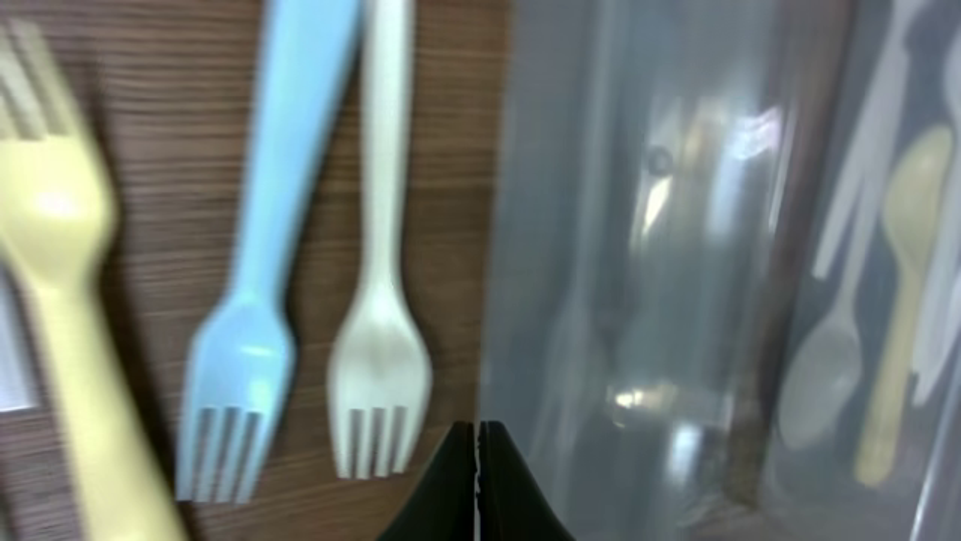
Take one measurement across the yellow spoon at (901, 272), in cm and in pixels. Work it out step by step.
Actual size: about 16.9 cm
Edge pixels: (865, 485), (926, 132)
Size in the image = sqrt((926 - 865)^2 + (485 - 132)^2) = 358 px
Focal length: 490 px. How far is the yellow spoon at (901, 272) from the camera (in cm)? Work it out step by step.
Depth = focal length * actual size / size in the image = 490 * 16.9 / 358 = 23.1 cm
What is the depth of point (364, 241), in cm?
14.5
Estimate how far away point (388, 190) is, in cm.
14.2
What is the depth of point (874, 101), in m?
0.200
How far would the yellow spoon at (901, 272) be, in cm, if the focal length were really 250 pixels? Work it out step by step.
Depth = focal length * actual size / size in the image = 250 * 16.9 / 358 = 11.8 cm
